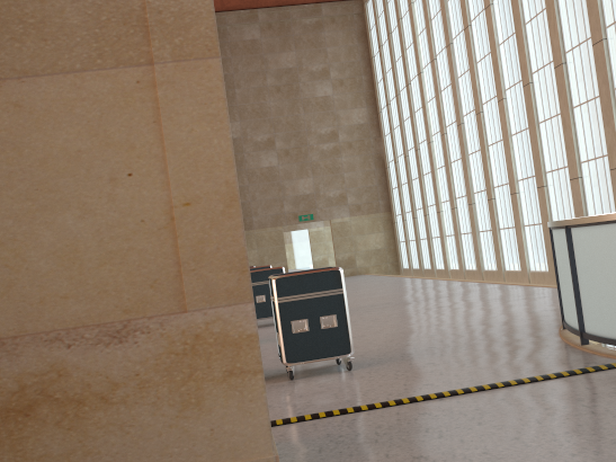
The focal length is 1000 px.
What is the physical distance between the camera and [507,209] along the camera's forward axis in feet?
124

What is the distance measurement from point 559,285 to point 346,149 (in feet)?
157

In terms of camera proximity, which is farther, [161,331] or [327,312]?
[327,312]

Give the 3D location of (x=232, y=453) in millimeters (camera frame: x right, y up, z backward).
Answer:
(-615, -1839, -8356)

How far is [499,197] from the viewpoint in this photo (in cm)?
3878

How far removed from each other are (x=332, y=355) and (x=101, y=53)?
7.32 metres

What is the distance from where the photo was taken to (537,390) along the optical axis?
1051 cm

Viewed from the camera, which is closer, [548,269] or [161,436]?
[161,436]

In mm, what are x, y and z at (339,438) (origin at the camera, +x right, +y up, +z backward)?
(305, -1984, -9541)

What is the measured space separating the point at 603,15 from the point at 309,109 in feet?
123

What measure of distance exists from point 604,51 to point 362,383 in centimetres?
1655

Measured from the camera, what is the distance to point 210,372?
329 inches

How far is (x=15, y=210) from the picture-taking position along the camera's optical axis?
27.3ft

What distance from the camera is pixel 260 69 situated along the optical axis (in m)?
62.7

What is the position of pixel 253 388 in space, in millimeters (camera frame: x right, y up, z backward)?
(-442, -1307, -8387)

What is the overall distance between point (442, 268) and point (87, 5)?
143 feet

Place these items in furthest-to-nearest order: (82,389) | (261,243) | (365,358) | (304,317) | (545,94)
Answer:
1. (261,243)
2. (545,94)
3. (365,358)
4. (304,317)
5. (82,389)

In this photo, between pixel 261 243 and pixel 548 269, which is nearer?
pixel 548 269

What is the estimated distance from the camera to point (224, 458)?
8352 millimetres

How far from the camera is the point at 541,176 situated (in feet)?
108

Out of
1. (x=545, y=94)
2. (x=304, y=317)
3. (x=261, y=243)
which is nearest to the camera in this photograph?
(x=304, y=317)

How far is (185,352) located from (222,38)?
55916 mm

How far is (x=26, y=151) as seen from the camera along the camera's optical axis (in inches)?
328
